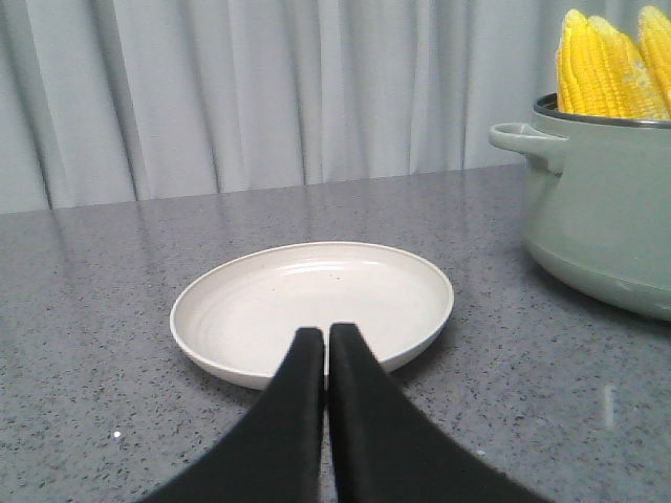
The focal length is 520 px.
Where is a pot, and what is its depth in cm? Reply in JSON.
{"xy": [598, 191], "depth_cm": 33.0}
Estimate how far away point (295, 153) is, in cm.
77.3
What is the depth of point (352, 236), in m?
0.56
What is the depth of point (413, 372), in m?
0.32
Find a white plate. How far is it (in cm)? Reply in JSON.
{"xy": [236, 319], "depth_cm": 38.5}
